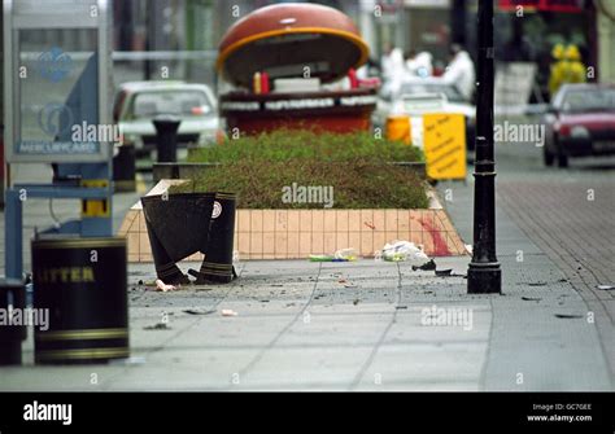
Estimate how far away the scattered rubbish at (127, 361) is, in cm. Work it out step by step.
Edge pixels: (109, 361), (145, 361)
True span ≈ 21.9 cm
Apparent span = 145 - 109 = 36 px
Focal length ≈ 1720 px
Depth = focal length × true span / apparent span = 1720 × 21.9 / 36 = 1046.3 cm
